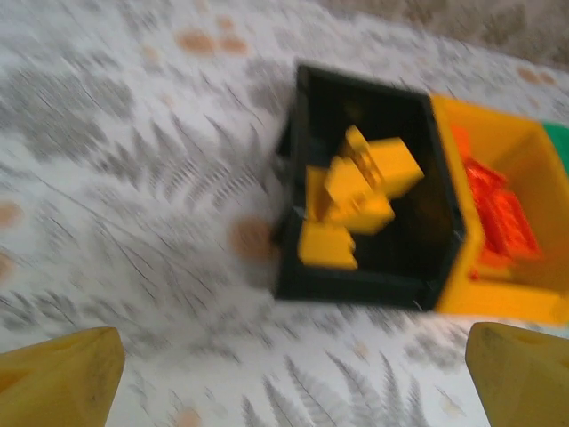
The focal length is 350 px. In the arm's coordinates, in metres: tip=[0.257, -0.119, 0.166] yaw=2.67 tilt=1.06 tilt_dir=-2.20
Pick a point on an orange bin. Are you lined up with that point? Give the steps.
Orange bin: at (510, 144)
Going straight down, the gripper lands at: (230, 398)
Offset right in the picture ≈ 0.246 m
Offset up in the picture ≈ 0.218 m
Picture right, in the arm's axes = (cos(yaw), sin(yaw)) = (cos(2.67), sin(2.67)) = (-0.891, 0.454)
Picture up, in the arm's axes = (-sin(yaw), cos(yaw)) = (-0.454, -0.891)
Move = offset right * picture right + offset up * picture up = 0.246 * (-0.891, 0.454) + 0.218 * (-0.454, -0.891) = (-0.318, -0.083) m
Target = tip + move = (0.257, -0.119) + (-0.318, -0.083) = (-0.061, -0.202) m
Length of the move = sqrt((-0.318)^2 + (-0.083)^2) = 0.329 m
Lined up (within 0.02 m)? 0.329 >= 0.02, so no
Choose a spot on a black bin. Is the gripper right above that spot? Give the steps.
Black bin: at (405, 261)
Going straight down, the gripper lands at: (230, 398)
Offset right in the picture ≈ 0.128 m
Offset up in the picture ≈ 0.098 m
Picture right, in the arm's axes = (cos(yaw), sin(yaw)) = (cos(2.67), sin(2.67)) = (-0.891, 0.454)
Picture up, in the arm's axes = (-sin(yaw), cos(yaw)) = (-0.454, -0.891)
Move = offset right * picture right + offset up * picture up = 0.128 * (-0.891, 0.454) + 0.098 * (-0.454, -0.891) = (-0.159, -0.029) m
Target = tip + move = (0.257, -0.119) + (-0.159, -0.029) = (0.098, -0.148) m
Length of the move = sqrt((-0.159)^2 + (-0.029)^2) = 0.162 m
Lined up (within 0.02 m)? 0.162 >= 0.02, so no
